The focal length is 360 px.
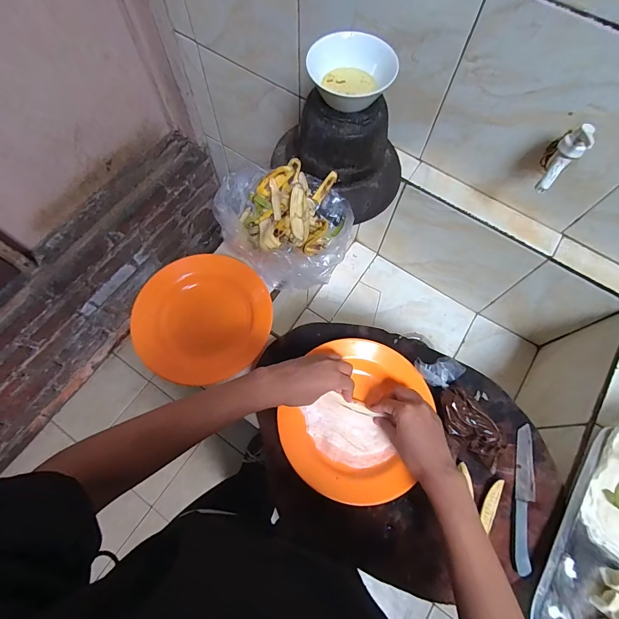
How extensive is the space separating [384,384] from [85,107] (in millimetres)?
952

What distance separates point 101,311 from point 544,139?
1.250 m

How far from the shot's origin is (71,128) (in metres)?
0.864

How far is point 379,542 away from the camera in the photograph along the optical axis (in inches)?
17.99

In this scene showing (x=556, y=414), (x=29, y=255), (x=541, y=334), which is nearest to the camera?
(x=556, y=414)

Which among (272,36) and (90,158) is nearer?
(272,36)

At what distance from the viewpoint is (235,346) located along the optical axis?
56.7 cm

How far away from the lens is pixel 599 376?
0.590 meters

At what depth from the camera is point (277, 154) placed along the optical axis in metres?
0.666

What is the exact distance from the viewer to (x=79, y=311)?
1.094 meters

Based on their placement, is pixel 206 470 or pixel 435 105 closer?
pixel 435 105

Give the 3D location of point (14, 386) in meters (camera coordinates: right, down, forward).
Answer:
(-0.856, 0.223, 1.029)

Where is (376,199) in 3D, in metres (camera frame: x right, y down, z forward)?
(0.118, -0.196, 0.633)

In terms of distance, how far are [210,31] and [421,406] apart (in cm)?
87.6

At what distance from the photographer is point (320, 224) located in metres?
0.610

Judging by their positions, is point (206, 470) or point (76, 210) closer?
point (76, 210)

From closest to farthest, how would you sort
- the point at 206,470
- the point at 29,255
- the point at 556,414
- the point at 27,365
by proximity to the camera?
the point at 556,414
the point at 29,255
the point at 27,365
the point at 206,470

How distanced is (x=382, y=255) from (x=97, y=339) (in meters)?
1.004

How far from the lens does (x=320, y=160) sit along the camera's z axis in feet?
1.885

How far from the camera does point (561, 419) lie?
0.611 meters

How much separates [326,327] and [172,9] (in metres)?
0.804

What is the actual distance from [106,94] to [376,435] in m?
1.013

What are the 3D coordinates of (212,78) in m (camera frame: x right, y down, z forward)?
(-0.244, -0.582, 0.894)
